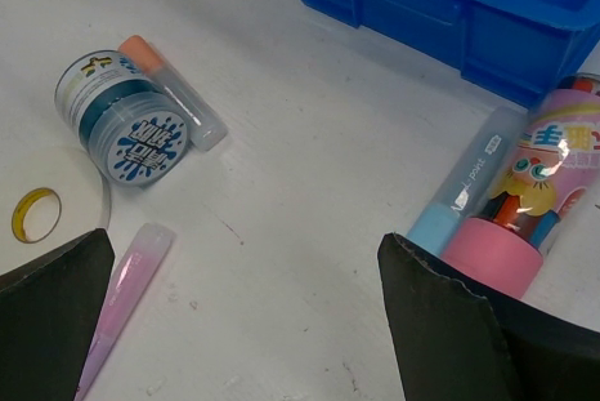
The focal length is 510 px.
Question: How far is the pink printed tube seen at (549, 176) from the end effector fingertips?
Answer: About 6.7 inches.

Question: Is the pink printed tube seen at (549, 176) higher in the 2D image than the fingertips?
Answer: Yes.

